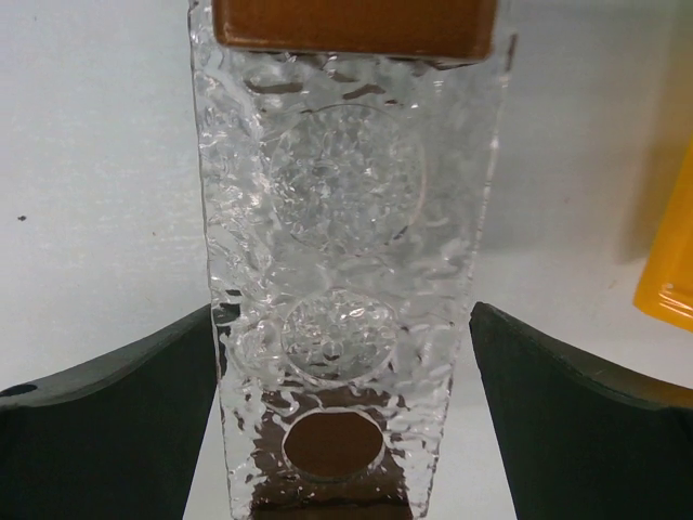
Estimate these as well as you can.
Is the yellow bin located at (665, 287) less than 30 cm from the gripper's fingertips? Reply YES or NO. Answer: YES
